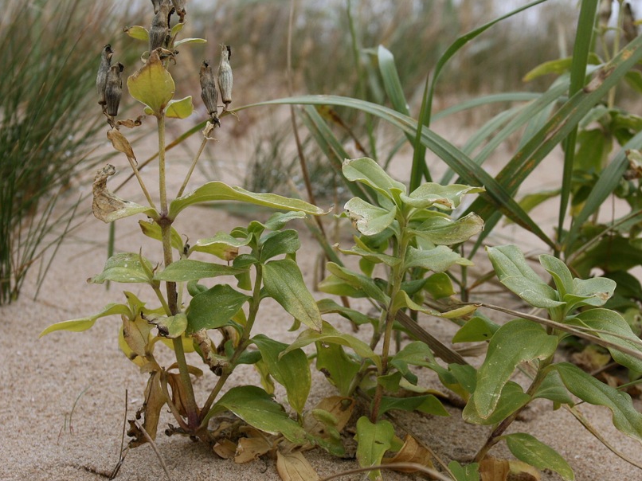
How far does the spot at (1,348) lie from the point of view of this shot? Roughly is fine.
~458 mm

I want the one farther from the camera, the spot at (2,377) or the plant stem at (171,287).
the spot at (2,377)

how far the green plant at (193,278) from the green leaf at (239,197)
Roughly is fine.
~29 mm

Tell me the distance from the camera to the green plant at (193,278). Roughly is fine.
~337 mm

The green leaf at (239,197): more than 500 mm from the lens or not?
no

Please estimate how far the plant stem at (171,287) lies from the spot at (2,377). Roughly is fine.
~124 mm

